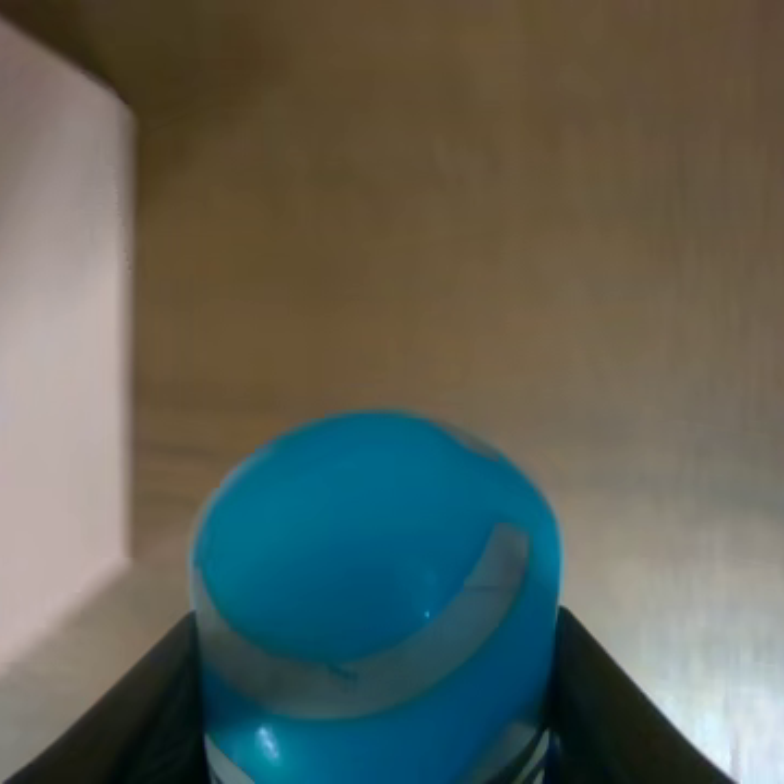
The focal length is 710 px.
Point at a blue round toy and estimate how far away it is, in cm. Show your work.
Location: (375, 562)
Edges: (194, 597), (556, 597)
Size in pixels = 556 - 194 = 362 px
Physical size ~ 4.2 cm
Distance from the camera = focal length * physical size / size in pixels = 710 * 4.2 / 362 = 8.2 cm
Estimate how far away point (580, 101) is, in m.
0.254
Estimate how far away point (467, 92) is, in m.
0.258
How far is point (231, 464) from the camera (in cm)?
28.4
